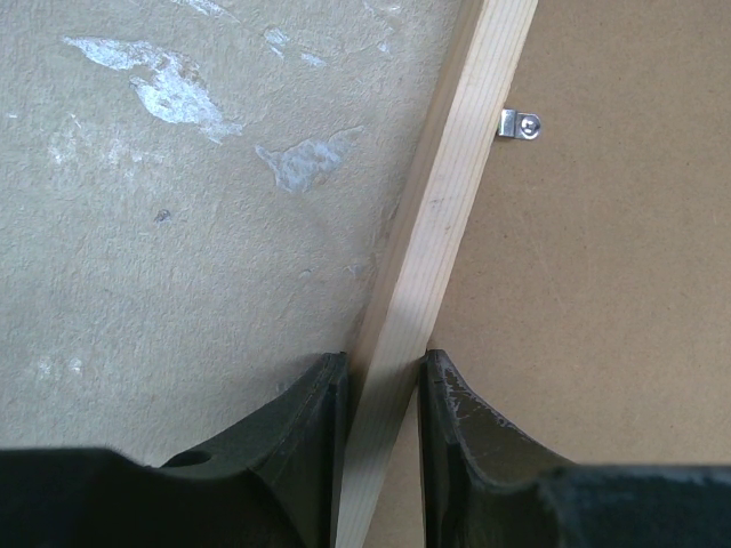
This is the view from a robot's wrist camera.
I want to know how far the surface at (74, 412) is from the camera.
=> Depth: 14.1 cm.
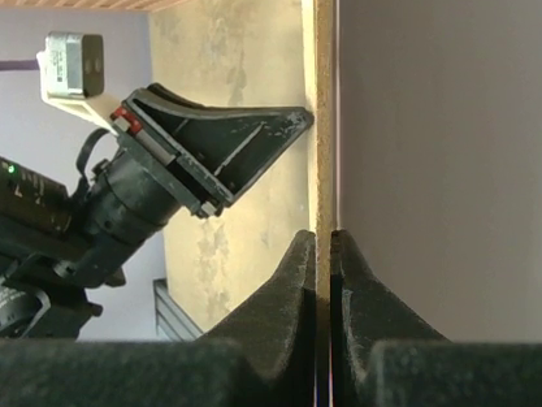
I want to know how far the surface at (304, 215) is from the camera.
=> Depth: 46.8 cm.
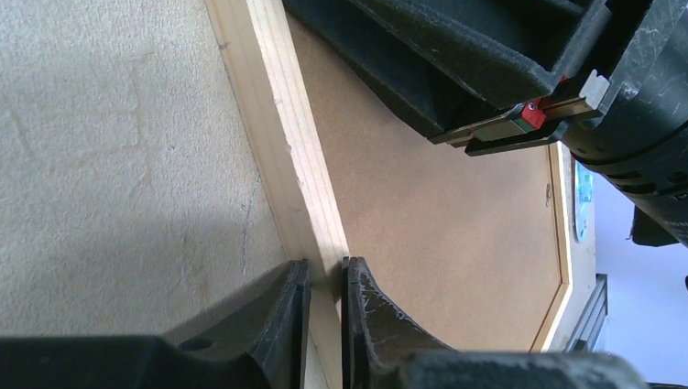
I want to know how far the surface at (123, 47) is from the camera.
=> Depth: 10.9 cm.
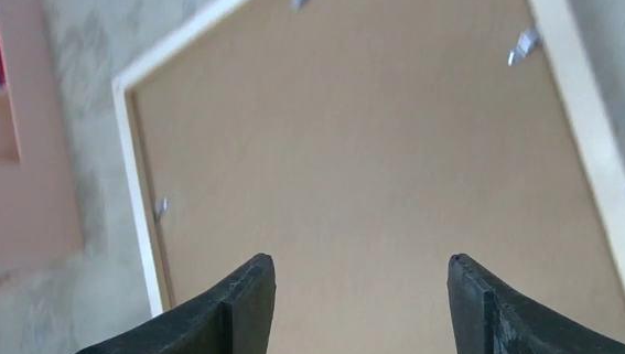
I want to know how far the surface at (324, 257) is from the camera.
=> Depth: 30.2 cm.
